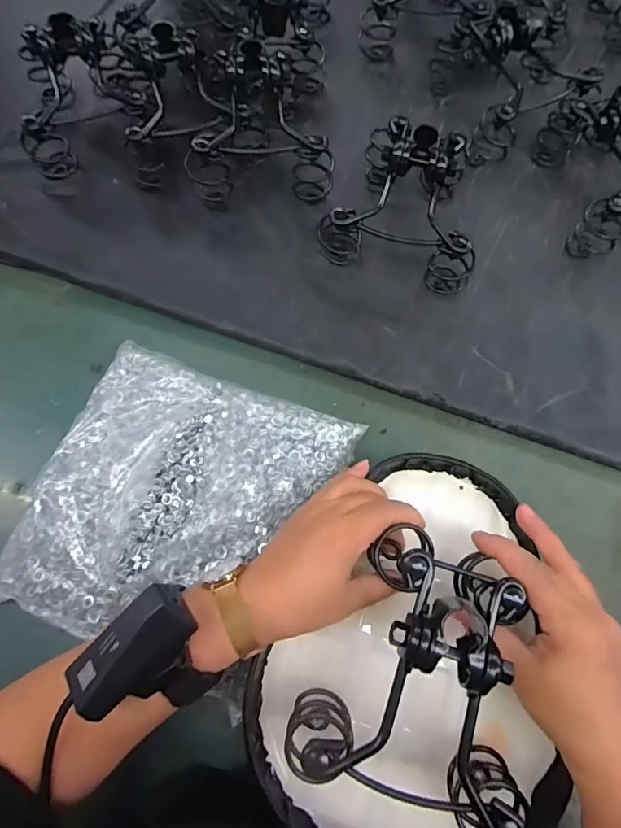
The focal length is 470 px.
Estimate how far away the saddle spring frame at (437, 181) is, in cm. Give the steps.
Opposite edges: (429, 125), (429, 290)
Actual size ≈ 16.7 cm
Size in pixels = 290 − 125 = 165 px
Distance = focal length × actual size ÷ size in pixels = 470 × 16.7 ÷ 165 = 47.6 cm
